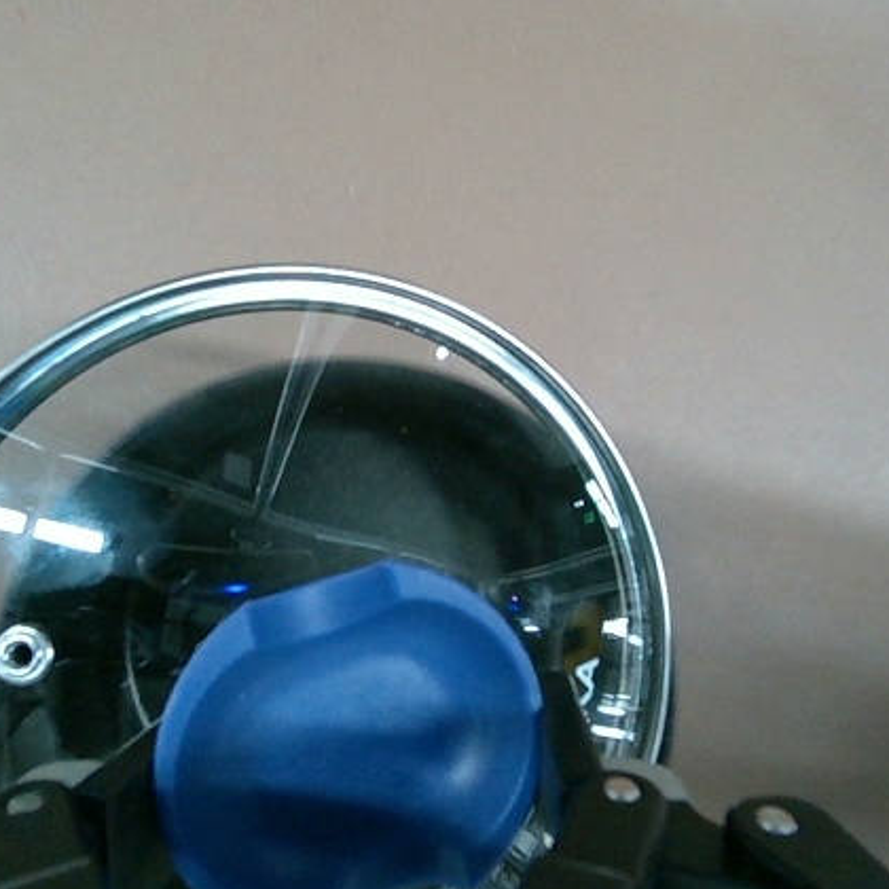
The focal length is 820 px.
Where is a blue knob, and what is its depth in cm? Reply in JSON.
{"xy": [354, 752], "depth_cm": 12.7}
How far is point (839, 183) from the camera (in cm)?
31.6
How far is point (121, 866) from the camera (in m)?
0.09
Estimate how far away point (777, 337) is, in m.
0.31
